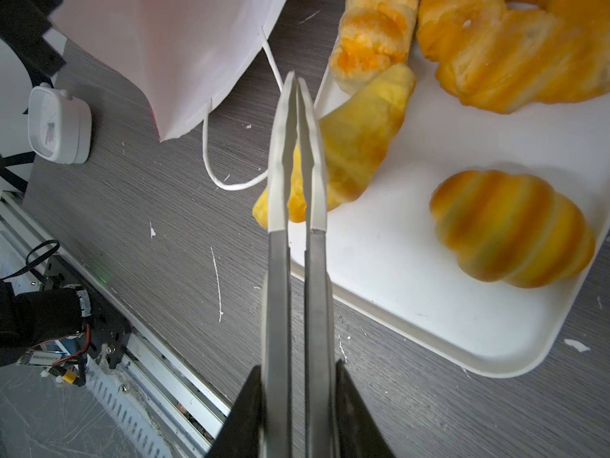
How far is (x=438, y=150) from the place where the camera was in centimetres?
21.0

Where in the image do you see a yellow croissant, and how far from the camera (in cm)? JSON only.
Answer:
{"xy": [358, 146], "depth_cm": 17.0}

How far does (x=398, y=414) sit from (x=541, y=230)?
16.7cm

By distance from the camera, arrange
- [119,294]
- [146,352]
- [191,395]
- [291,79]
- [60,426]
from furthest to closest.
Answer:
[60,426] → [119,294] → [146,352] → [191,395] → [291,79]

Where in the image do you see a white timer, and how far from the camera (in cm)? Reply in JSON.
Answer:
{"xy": [59, 123], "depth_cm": 33.8}

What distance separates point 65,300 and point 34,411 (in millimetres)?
228

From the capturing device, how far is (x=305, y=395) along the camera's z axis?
0.07 meters

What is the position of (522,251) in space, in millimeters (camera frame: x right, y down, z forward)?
(122, 12, 148)

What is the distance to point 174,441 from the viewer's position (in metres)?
0.29

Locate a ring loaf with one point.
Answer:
(536, 59)

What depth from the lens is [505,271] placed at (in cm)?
15.5

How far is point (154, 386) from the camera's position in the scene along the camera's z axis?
310mm

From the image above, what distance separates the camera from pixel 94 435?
0.34 metres

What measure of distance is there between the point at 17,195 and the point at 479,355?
2.495 feet

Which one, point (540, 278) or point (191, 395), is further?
point (191, 395)

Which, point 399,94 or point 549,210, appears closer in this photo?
point 549,210

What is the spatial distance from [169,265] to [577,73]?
0.38m

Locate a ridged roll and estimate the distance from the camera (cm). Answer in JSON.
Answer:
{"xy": [512, 226], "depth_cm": 14.9}

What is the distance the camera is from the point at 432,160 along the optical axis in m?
0.21

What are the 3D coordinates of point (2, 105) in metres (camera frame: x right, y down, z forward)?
(-0.528, -0.202, 0.434)

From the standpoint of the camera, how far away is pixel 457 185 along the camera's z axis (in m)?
0.18
